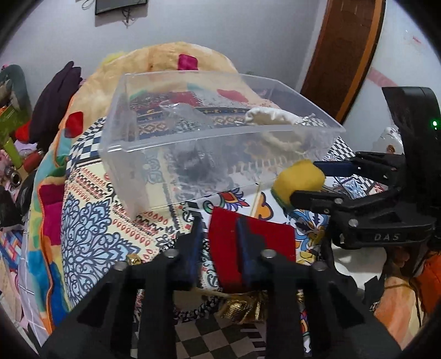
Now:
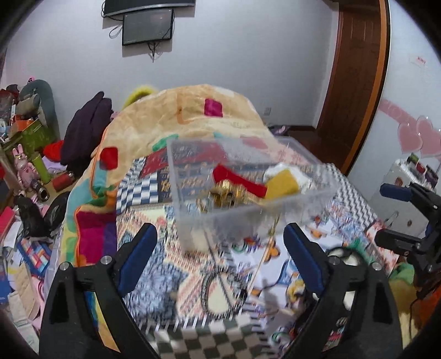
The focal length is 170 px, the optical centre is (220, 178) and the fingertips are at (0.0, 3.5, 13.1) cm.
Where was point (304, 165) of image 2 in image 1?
[294, 109]
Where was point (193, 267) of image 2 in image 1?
[147, 237]
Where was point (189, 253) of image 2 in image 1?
[141, 217]
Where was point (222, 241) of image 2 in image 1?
[189, 198]
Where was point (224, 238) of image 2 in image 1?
[192, 194]
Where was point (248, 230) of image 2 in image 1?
[226, 182]
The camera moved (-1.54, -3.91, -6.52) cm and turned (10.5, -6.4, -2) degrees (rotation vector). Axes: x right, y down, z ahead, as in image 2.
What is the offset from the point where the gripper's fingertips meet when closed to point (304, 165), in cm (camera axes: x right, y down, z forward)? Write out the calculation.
In image 1: (294, 109)
Lens distortion: too large to triangulate
Depth ≈ 31.0 cm
Right of the camera ≈ 16.7 cm
Down from the camera ≈ -2.5 cm
From the fingertips = (right, down, depth) - fingertips = (16.7, -2.5, 31.0) - (0.0, 3.5, 13.1) = (16.7, -6.0, 17.9) cm
Between the fingers? no
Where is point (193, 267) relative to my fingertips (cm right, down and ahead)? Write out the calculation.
In image 1: (147, 237)
Lens distortion: too large to triangulate
Depth ≈ 18.2 cm
Right of the camera ≈ -3.3 cm
Down from the camera ≈ 10.7 cm
From the fingertips = (right, down, depth) - fingertips = (-3.3, 10.7, 18.2) - (0.0, 3.5, 13.1) = (-3.3, 7.2, 5.1) cm
Between the fingers? no
